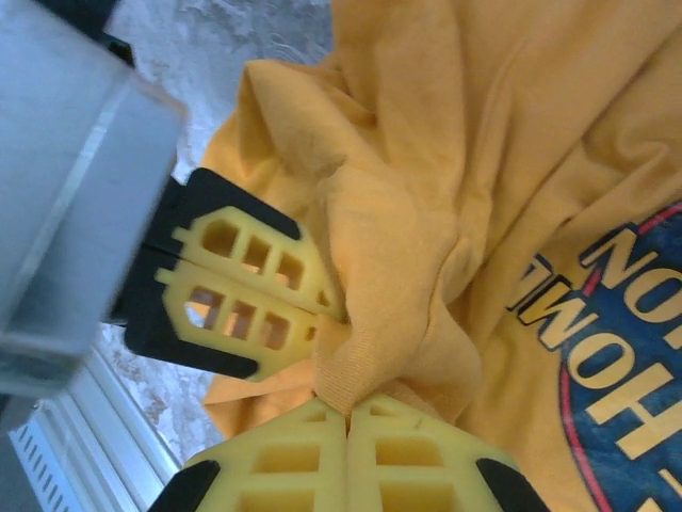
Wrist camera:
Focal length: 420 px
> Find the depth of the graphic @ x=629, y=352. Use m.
0.152
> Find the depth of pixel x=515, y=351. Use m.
0.168
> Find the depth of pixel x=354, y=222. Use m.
0.128
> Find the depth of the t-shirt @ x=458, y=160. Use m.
0.163
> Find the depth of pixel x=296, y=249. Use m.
0.134
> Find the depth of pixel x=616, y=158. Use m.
0.160
